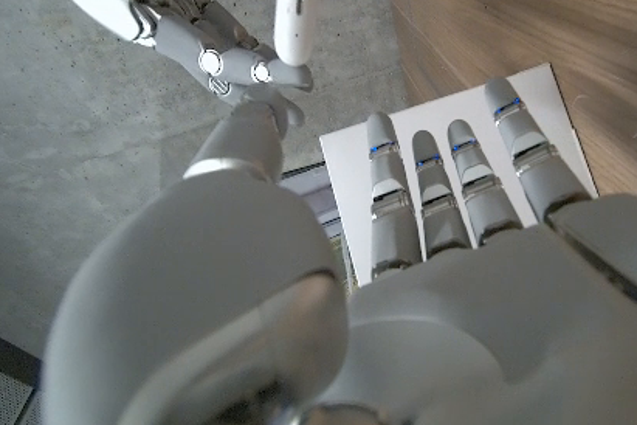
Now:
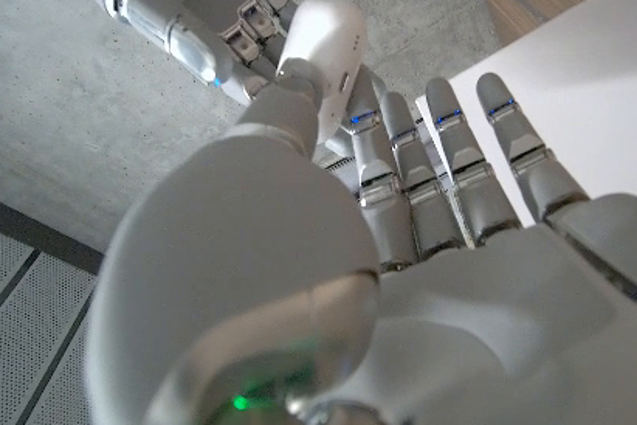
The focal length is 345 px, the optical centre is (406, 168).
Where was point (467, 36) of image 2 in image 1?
[382, 96]
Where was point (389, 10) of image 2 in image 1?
[314, 54]
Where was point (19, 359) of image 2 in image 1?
out of view
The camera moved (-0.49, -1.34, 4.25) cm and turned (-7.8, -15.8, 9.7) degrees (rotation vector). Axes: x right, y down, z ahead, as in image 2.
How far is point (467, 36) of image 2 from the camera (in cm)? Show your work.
Match in image 1: (382, 96)
Lens distortion: small, but non-square pixels can throw off triangulation
Depth by eye: about 96.1 cm
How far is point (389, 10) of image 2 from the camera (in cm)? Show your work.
Match in image 1: (314, 54)
Lens distortion: small, but non-square pixels can throw off triangulation
Depth by eye: about 88.1 cm
